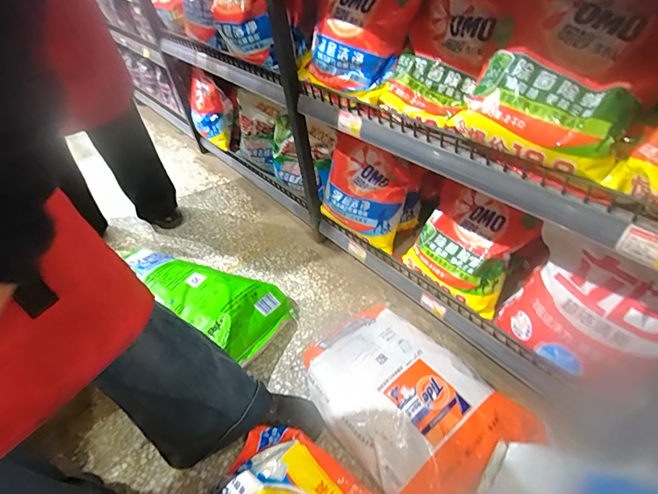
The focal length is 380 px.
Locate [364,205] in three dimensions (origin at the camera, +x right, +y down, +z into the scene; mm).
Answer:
(95, -108, 983)

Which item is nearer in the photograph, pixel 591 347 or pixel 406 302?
pixel 591 347

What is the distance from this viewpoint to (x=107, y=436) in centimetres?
87.7

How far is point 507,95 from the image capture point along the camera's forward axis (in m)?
0.52

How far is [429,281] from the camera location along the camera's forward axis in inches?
36.24

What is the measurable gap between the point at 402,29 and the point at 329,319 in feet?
2.32

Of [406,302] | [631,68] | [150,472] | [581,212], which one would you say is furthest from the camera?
[406,302]

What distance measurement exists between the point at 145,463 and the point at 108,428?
13.8 centimetres

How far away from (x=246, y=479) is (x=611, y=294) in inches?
27.61

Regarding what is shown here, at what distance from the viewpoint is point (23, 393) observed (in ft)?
1.48

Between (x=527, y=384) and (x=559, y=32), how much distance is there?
0.66 metres

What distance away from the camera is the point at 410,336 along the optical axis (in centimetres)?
82.4

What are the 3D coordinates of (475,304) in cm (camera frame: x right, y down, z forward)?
(33.4, 13.0, 83.4)

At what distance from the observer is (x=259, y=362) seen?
96.4 cm

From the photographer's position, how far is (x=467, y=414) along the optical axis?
689 mm

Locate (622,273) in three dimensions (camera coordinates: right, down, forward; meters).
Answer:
(0.501, 0.046, 0.615)

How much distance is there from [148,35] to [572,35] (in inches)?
70.20

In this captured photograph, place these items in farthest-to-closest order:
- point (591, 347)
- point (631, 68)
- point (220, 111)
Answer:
point (220, 111), point (591, 347), point (631, 68)

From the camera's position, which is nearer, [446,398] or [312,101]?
[446,398]

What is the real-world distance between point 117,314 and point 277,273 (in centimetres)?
67.5

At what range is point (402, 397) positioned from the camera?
718 millimetres

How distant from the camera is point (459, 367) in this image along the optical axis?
77.1cm

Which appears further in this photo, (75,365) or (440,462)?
(440,462)
